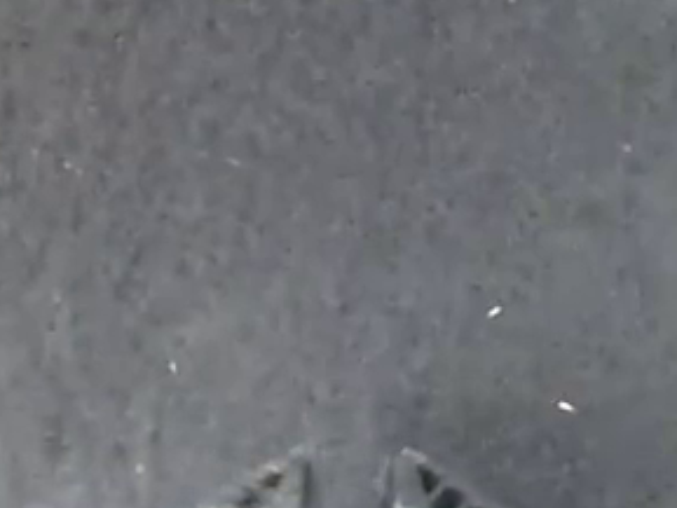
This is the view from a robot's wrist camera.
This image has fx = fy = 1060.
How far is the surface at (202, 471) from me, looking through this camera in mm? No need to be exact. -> approx. 133 mm
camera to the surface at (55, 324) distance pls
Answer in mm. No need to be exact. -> approx. 141 mm
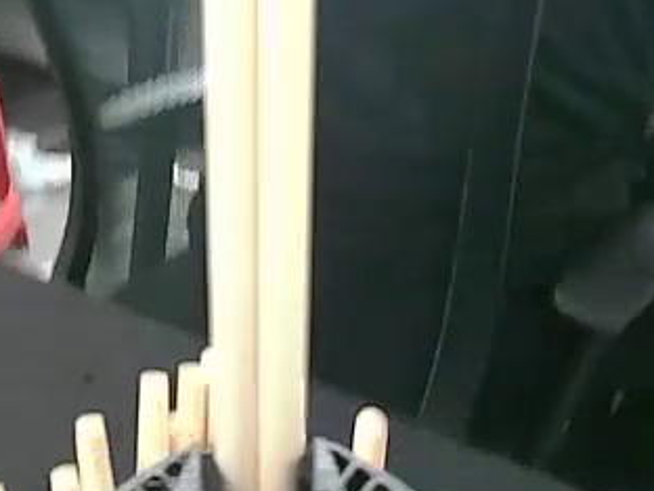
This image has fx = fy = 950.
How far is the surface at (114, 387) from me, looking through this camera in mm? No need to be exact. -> approx. 431 mm
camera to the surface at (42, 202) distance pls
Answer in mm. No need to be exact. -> approx. 1544 mm
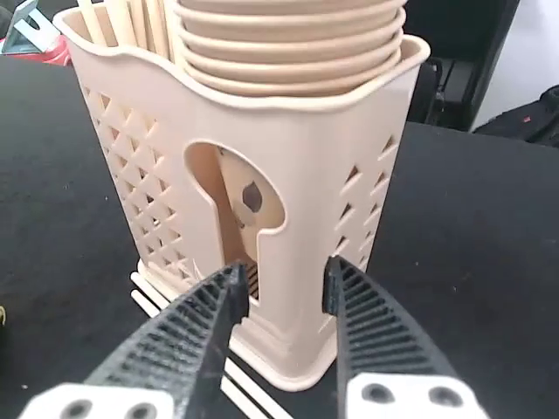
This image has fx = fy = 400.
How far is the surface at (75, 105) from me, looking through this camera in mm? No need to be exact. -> approx. 410 mm
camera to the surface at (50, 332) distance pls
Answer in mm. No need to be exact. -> approx. 220 mm
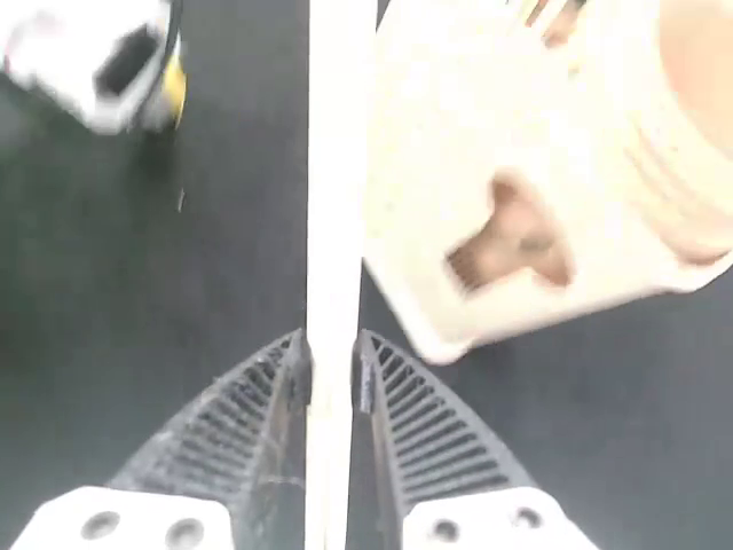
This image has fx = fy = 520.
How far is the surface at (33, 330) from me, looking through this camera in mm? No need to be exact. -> approx. 231 mm
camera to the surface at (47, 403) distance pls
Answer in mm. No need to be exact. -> approx. 225 mm
